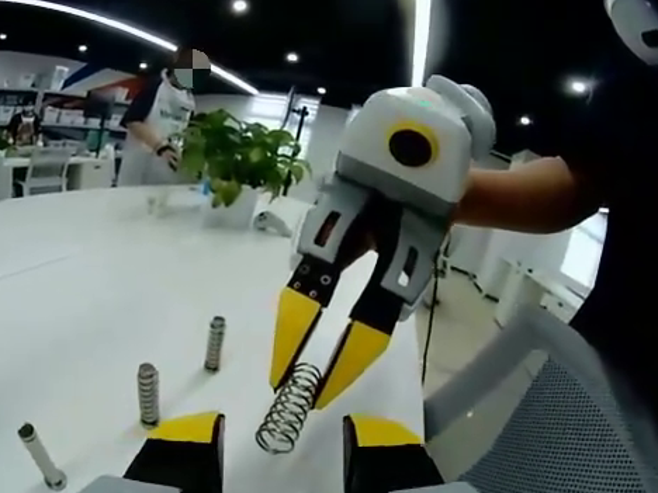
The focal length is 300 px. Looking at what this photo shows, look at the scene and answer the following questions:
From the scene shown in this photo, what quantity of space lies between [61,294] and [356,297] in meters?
0.493

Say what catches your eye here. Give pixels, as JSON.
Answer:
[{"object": "bare pin", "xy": [40, 457]}]

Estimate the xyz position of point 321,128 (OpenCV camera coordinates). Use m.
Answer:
(-0.093, -2.186, 5.205)

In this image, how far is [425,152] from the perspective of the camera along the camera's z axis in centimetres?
14.3

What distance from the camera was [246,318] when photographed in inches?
14.51

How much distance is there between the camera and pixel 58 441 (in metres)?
0.104

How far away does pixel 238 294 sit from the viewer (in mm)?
428

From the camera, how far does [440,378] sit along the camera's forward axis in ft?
5.825

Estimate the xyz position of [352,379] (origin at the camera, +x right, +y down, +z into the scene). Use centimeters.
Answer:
(1.2, 6.1, 12.8)

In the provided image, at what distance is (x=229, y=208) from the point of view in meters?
0.779

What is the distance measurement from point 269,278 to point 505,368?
1.331 ft

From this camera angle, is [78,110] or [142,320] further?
[78,110]

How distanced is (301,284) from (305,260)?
0.046 feet

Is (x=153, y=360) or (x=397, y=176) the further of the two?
(x=153, y=360)

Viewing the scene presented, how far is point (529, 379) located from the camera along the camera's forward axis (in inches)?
8.46

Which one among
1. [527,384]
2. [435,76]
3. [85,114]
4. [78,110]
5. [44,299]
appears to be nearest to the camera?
[435,76]

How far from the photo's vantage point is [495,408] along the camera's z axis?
22.6 cm

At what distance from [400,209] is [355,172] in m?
0.036
